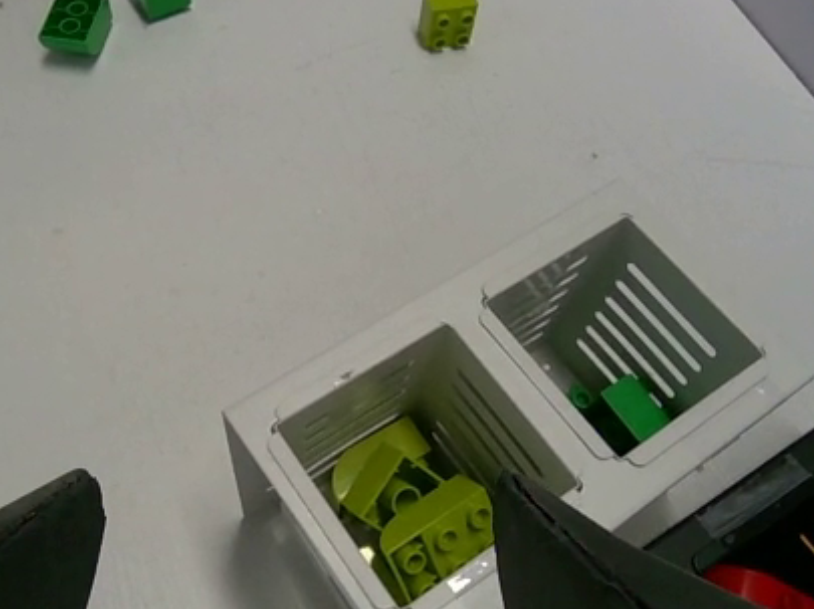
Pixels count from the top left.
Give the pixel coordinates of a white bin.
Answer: <320, 603>
